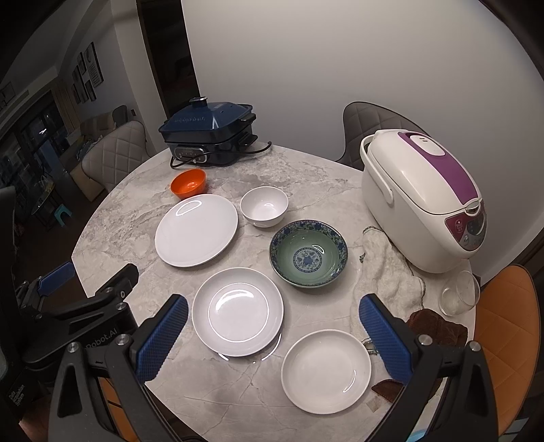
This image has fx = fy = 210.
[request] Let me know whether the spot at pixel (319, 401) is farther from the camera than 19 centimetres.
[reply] yes
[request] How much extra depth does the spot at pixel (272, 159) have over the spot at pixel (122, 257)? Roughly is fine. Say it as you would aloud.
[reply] nineteen centimetres
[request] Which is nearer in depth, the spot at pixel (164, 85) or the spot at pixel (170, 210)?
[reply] the spot at pixel (170, 210)
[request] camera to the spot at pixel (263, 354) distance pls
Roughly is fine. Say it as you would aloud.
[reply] thirty-two centimetres
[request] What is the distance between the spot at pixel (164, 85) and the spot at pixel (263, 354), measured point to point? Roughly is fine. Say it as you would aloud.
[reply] two hundred fifty-four centimetres
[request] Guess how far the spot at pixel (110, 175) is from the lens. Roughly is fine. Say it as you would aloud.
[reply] ninety-one centimetres
